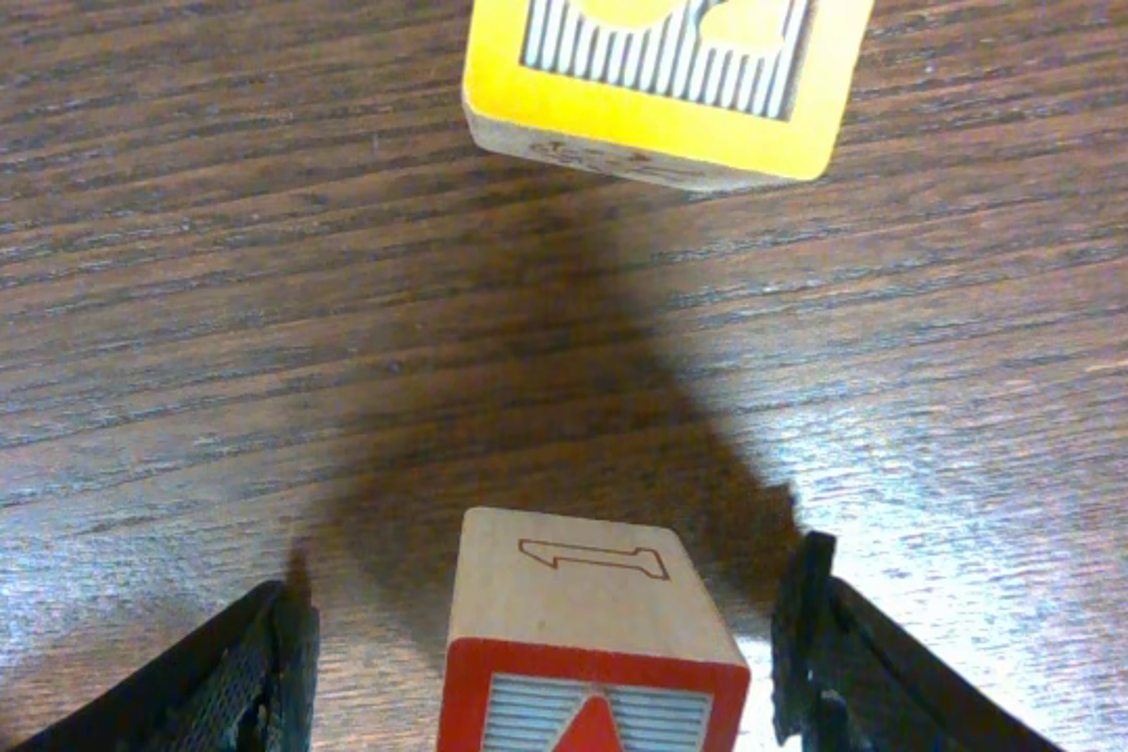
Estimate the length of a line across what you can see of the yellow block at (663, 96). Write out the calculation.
Real size ≈ 3.0 cm
Endpoints: (460, 96), (847, 96)
Size in pixels = 847 - 460 = 387 px
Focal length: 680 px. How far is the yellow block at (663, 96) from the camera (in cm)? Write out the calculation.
Depth = focal length × real size / size in pixels = 680 × 3.0 / 387 = 5.3 cm
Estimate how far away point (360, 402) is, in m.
0.089
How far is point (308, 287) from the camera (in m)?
0.086
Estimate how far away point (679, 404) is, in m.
0.090
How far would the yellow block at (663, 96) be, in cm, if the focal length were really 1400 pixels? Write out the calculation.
Depth = focal length × real size / size in pixels = 1400 × 3.0 / 387 = 10.9 cm
